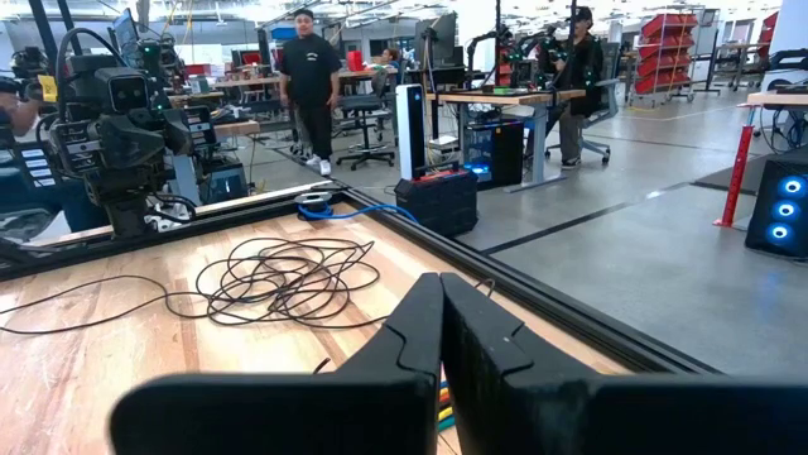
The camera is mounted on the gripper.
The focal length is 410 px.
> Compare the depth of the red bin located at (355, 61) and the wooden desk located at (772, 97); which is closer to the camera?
Should be the wooden desk.
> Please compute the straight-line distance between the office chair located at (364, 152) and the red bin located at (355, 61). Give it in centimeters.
Straight line: 98.5 centimetres.
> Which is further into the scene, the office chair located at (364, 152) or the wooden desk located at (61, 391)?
The farther one is the office chair.
